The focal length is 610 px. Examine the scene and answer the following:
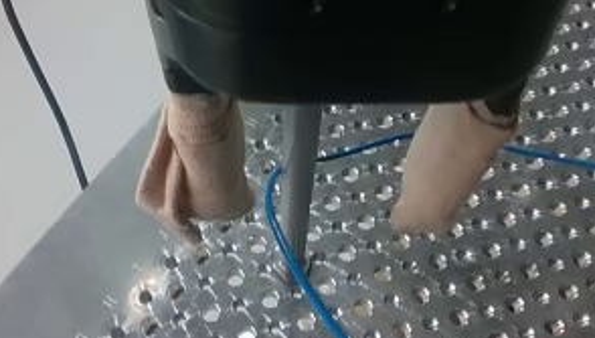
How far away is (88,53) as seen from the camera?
1.190 feet

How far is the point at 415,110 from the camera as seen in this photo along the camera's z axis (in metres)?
0.347

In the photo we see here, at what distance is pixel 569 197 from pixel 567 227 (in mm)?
19

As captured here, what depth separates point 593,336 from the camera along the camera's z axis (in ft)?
0.953

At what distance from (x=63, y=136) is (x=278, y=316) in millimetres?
157

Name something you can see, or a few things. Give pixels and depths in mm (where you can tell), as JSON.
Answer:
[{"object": "perforated table", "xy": [565, 304], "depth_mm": 297}, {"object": "blue cable", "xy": [272, 211]}, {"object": "thin post", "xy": [298, 171], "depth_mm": 212}]

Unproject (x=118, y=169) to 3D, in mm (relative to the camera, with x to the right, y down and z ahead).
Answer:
(-94, 0, 323)

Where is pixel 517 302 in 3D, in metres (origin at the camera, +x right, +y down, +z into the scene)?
(0.105, 0.064, 0.296)

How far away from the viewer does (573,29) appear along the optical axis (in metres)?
0.386

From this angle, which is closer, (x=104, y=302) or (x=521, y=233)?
(x=104, y=302)

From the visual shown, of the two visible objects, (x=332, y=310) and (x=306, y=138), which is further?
(x=332, y=310)

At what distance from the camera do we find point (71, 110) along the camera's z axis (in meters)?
0.344

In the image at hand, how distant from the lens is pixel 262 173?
0.326 m

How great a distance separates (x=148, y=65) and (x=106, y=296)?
0.140 meters

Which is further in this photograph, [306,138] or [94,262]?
[94,262]

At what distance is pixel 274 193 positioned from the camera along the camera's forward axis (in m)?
0.317

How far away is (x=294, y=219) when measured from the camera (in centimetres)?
24.6

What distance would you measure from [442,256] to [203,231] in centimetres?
12.0
